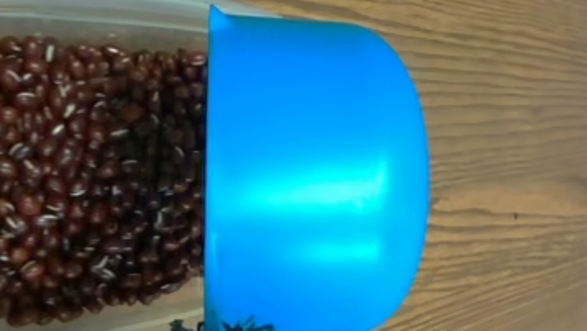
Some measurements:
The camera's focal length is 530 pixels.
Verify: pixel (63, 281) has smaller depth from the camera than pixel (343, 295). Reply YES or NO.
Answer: NO
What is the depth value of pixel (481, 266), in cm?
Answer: 41.9
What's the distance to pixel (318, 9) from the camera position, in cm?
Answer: 29.9
